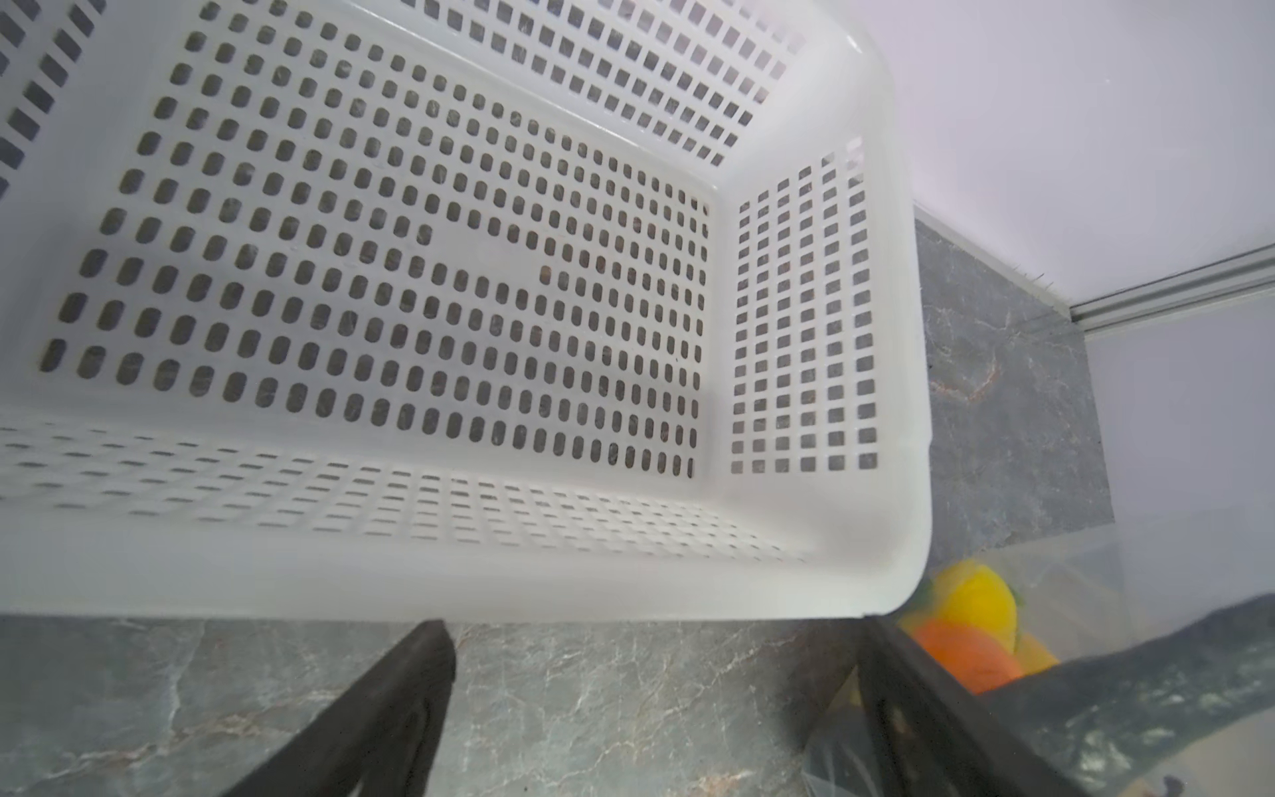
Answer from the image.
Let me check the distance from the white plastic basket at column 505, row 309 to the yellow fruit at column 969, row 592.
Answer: I'd say 28.8 centimeters.
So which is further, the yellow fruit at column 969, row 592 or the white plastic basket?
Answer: The yellow fruit is the more distant one.
